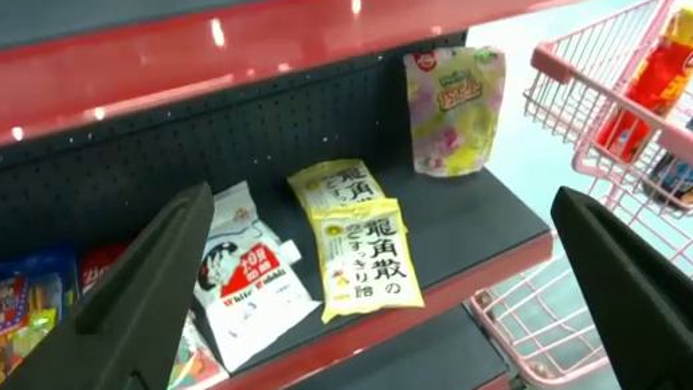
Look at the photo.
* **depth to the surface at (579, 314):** 44.9 in
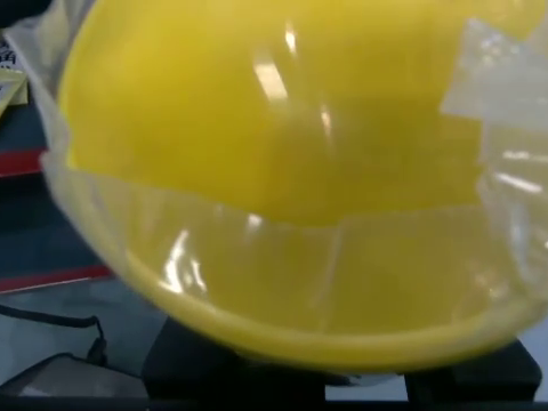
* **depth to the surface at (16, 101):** 26.2 in
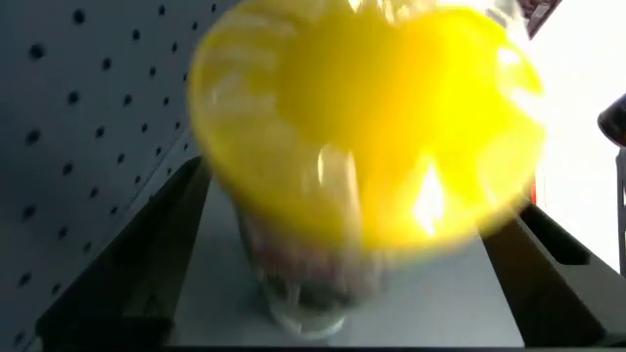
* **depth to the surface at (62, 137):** 6.1 in
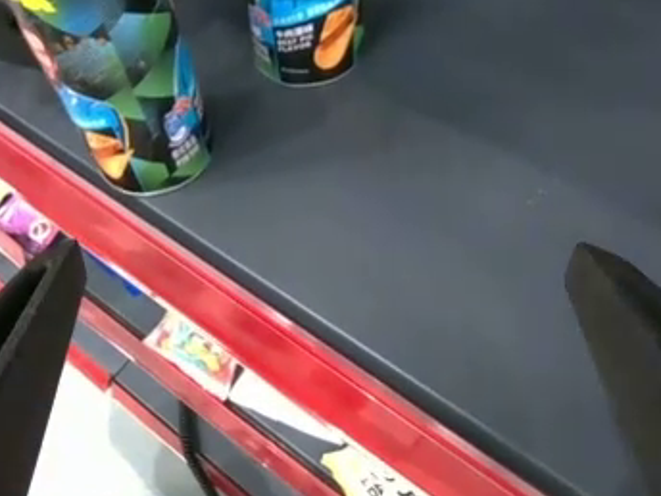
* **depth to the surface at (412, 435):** 10.2 in
